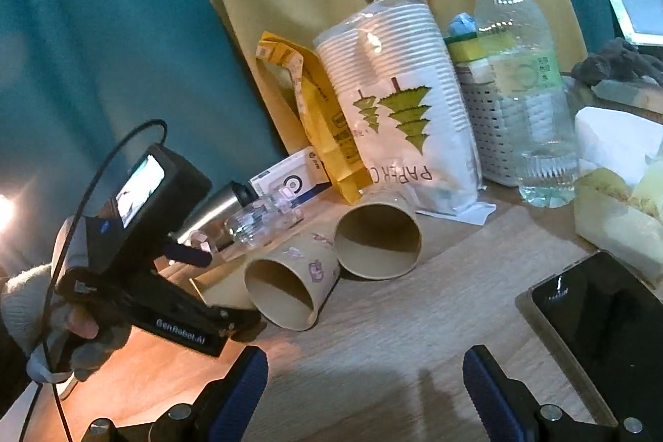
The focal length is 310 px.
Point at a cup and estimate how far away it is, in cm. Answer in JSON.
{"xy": [379, 236], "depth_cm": 29.9}
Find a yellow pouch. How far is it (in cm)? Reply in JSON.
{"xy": [323, 119], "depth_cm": 36.3}
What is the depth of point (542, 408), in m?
0.07
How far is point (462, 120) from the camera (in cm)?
25.2
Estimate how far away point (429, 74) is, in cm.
22.6
